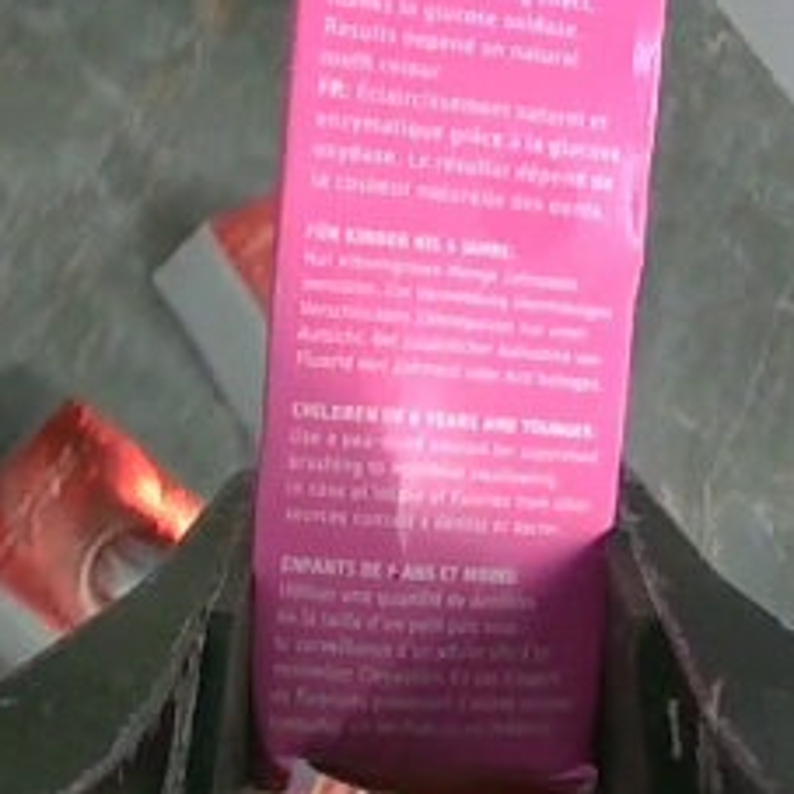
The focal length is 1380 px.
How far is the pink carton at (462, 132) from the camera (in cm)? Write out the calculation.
Real size ≈ 3.2 cm
Edge pixels: (288, 117), (650, 150)
Size in the image = √((650 - 288)² + (150 - 117)²) = 364 px
Distance = focal length · real size / size in the image = 1380 · 3.2 / 364 = 12.1 cm
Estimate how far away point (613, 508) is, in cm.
12.0
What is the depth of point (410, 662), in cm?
9.1
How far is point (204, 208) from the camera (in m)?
0.465
